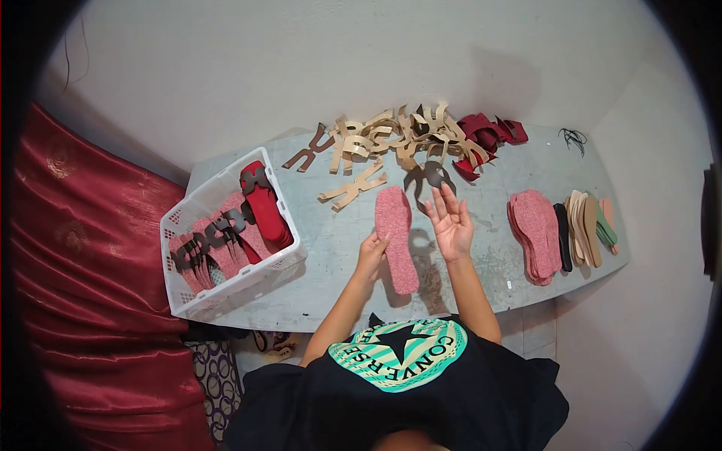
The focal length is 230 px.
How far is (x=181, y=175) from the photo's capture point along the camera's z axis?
78.1 centimetres

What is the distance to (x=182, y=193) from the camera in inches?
31.32

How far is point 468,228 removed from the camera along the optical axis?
0.37 meters

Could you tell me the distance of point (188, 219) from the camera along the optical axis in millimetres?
631

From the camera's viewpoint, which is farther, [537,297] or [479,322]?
[537,297]

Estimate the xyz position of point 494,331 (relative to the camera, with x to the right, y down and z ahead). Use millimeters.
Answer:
(234, 198, 341)

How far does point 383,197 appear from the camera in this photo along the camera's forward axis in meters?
0.52

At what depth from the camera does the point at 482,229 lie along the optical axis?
2.073 ft

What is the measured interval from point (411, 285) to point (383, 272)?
13.2 centimetres

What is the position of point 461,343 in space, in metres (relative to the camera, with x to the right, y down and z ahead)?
(0.120, 0.153, 0.248)

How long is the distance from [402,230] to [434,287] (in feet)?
0.67

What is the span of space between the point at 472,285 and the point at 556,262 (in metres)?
0.41

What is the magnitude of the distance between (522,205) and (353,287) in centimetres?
53.5

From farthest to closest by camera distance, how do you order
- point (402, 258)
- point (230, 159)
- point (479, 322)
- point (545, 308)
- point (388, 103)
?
point (545, 308) > point (230, 159) > point (388, 103) > point (402, 258) > point (479, 322)

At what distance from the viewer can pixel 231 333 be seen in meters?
1.21

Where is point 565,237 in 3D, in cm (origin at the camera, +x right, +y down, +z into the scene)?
(65.4, 4.9, 55.3)

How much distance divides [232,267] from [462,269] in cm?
59.8

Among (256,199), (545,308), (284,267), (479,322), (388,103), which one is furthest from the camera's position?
(545,308)

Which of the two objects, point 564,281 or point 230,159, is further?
point 230,159

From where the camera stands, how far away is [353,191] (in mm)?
695

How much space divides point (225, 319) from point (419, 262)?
62.0 centimetres

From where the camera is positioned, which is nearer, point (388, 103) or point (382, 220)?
point (382, 220)

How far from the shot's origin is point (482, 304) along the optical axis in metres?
0.36
